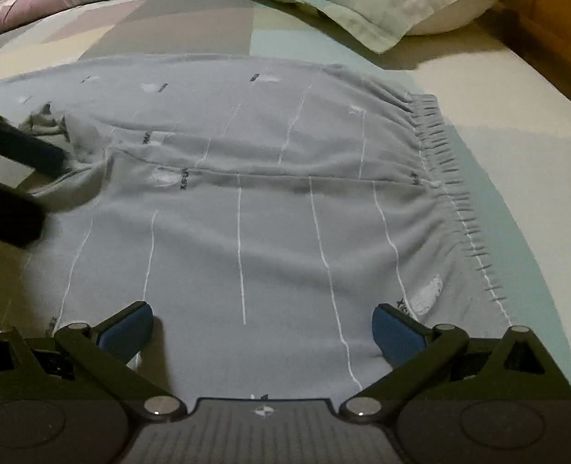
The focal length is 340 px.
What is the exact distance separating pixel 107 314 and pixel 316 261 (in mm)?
105

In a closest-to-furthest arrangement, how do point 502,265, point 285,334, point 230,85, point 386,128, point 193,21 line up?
1. point 285,334
2. point 502,265
3. point 386,128
4. point 230,85
5. point 193,21

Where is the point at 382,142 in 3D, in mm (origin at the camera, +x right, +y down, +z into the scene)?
(67, -60, 221)

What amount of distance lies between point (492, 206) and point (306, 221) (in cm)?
13.0

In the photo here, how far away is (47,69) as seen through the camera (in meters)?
0.349

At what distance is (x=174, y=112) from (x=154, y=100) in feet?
0.112

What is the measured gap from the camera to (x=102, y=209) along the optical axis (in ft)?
0.602

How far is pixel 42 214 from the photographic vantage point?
17.3 centimetres

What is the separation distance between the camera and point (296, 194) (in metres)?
0.194

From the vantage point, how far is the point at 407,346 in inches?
4.32

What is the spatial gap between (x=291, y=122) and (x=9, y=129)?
19.4cm

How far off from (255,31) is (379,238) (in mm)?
360

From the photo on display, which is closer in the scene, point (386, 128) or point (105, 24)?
point (386, 128)

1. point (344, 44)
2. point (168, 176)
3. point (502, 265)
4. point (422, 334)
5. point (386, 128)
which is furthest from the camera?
point (344, 44)

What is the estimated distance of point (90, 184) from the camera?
0.192 metres

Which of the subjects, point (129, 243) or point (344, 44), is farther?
point (344, 44)

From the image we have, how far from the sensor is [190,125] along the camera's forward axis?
0.240 m

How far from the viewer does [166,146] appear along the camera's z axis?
0.714ft

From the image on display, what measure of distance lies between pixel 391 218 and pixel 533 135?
9.14 inches

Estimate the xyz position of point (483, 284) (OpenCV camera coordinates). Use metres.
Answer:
(0.101, 0.027, 0.152)

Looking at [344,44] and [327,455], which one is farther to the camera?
[344,44]

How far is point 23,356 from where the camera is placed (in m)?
0.059

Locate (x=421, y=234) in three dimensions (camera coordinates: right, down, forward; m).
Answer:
(0.073, 0.001, 0.174)
